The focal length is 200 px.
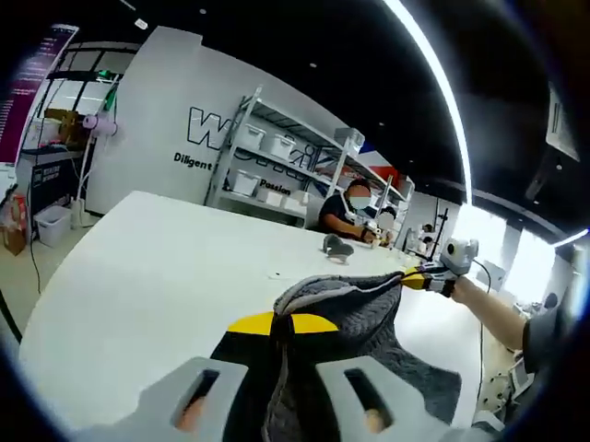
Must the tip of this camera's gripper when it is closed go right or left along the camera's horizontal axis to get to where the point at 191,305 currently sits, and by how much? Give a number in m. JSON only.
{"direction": "left", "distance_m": 0.150}

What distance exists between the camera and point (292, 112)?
103.11 inches

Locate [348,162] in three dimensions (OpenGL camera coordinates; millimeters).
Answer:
(1036, 1024, -3100)

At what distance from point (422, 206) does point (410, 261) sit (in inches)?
175.43

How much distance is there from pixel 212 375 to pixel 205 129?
2.607m

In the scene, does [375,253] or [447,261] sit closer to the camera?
[447,261]

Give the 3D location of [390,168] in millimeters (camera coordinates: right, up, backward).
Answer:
(2678, 1427, -4453)

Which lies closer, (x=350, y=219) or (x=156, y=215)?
(x=156, y=215)

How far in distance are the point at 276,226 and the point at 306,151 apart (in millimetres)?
2263

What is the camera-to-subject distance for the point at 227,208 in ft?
8.237

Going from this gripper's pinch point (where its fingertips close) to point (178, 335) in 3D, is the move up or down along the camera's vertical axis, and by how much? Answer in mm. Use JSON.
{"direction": "down", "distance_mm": 96}

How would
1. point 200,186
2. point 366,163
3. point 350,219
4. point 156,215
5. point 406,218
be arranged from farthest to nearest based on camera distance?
point 406,218
point 366,163
point 200,186
point 350,219
point 156,215

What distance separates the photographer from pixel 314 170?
10.370ft

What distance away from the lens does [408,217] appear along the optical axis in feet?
15.875

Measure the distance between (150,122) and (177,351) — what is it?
2498mm

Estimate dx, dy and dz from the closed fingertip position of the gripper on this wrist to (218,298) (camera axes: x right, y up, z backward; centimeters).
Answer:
(-12.0, -8.3, -18.2)

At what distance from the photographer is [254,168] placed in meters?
2.652

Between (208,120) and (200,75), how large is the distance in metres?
0.655

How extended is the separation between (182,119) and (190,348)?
2515 millimetres

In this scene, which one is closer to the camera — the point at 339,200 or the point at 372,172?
the point at 339,200

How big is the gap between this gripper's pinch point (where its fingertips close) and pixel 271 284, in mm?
324

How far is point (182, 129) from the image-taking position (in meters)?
1.945

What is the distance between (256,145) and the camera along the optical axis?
6.661ft

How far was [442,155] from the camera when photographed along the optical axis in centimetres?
271.7

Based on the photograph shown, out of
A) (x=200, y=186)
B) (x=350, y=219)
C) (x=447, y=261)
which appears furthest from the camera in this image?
(x=200, y=186)

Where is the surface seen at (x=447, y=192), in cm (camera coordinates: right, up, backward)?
(437.9, 81.2, -395.6)

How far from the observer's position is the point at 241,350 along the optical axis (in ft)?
0.211
